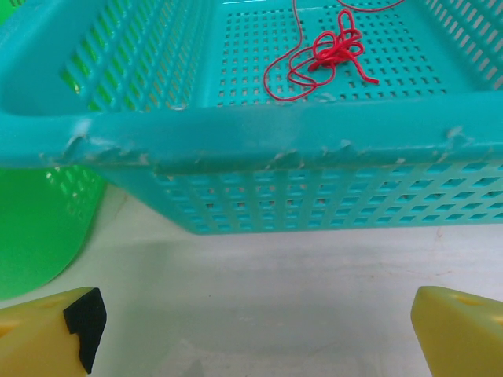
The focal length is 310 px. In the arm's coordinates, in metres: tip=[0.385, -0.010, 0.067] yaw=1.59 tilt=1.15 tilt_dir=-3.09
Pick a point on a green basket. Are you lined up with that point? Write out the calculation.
Green basket: pixel (48, 204)
Where the gripper would land, going straight down: (266, 345)
Gap right in the image ≈ -0.089 m
Gap up in the image ≈ 0.046 m
Image right, in the arm's axes = (cos(yaw), sin(yaw)) = (cos(1.59), sin(1.59)) = (-0.019, 1.000)
Image up, in the arm's axes = (-sin(yaw), cos(yaw)) = (-1.000, -0.019)
Move = gap right × image right + gap up × image up = -0.089 × (-0.019, 1.000) + 0.046 × (-1.000, -0.019) = (-0.044, -0.090) m
New position = tip + move = (0.385, -0.010) + (-0.044, -0.090) = (0.341, -0.100) m
Distance to move = √((-0.044)² + (-0.090)²) = 0.100 m
Lined up (within 0.02 m)? 0.100 ≥ 0.02, so no
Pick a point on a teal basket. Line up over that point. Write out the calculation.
Teal basket: pixel (142, 92)
Where the gripper would land, going straight down: (266, 345)
Gap right in the image ≈ -0.055 m
Gap up in the image ≈ 0.103 m
Image right, in the arm's axes = (cos(yaw), sin(yaw)) = (cos(1.59), sin(1.59)) = (-0.019, 1.000)
Image up, in the arm's axes = (-sin(yaw), cos(yaw)) = (-1.000, -0.019)
Move = gap right × image right + gap up × image up = -0.055 × (-0.019, 1.000) + 0.103 × (-1.000, -0.019) = (-0.102, -0.057) m
New position = tip + move = (0.385, -0.010) + (-0.102, -0.057) = (0.283, -0.067) m
Distance to move = √((-0.102)² + (-0.057)²) = 0.117 m
Lined up to begin with (within 0.02 m)? 0.117 ≥ 0.02, so no
